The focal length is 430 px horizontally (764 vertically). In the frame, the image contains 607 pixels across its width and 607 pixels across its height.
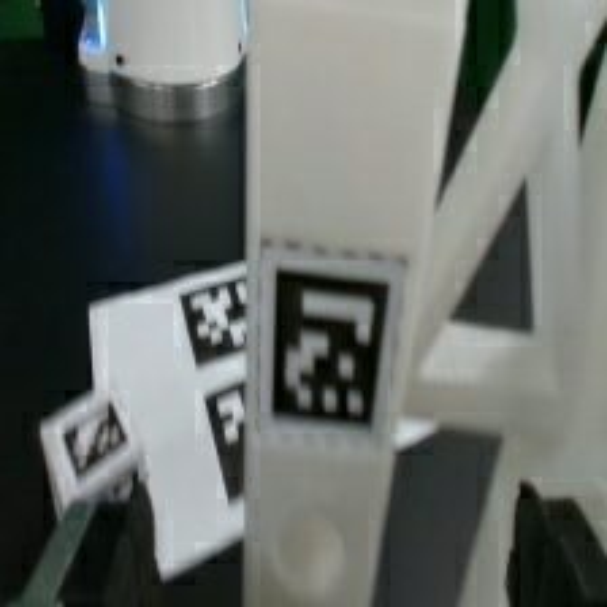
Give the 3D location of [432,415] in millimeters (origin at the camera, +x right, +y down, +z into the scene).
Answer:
(27, 15, 95)

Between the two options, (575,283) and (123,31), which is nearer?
(575,283)

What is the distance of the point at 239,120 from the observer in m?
0.436

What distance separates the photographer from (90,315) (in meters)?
0.258

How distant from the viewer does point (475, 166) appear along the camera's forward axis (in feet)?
0.267

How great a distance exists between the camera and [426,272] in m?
0.084

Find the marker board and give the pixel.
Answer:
(169,380)

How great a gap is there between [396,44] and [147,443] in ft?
0.607

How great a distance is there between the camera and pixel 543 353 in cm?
9.5

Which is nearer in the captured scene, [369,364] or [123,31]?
[369,364]

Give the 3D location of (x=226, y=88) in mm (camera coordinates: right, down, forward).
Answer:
(-84, -122, 440)

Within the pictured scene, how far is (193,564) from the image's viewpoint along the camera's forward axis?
0.180m

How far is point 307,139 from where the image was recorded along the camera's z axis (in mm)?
67

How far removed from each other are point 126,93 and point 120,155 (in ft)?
0.219

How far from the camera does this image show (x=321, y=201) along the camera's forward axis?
0.070 meters

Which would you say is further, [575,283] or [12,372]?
[12,372]

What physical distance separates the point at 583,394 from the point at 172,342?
0.693 feet

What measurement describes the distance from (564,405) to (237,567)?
5.24 inches
